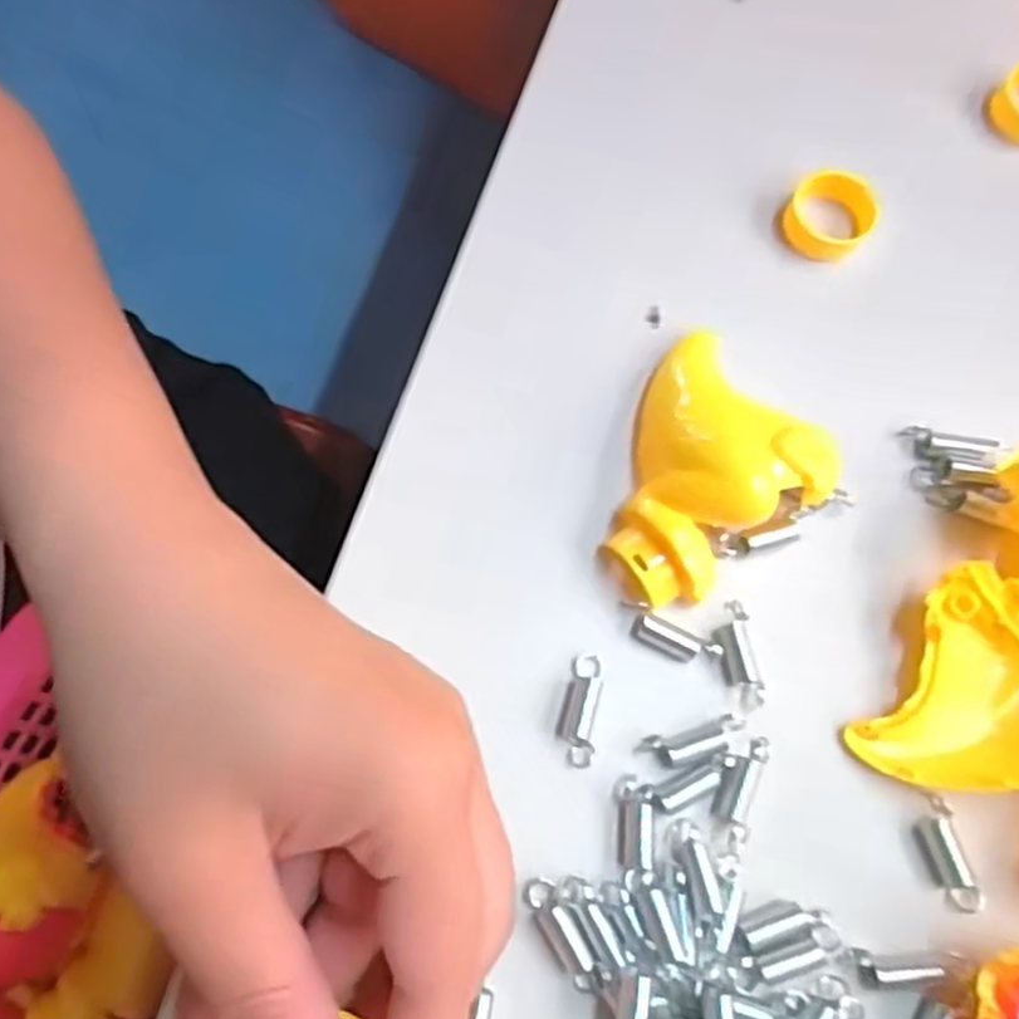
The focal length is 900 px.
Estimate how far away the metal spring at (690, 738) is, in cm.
23.0
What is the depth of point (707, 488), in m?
0.23
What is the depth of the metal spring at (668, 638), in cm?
23.6
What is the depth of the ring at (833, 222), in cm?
27.3
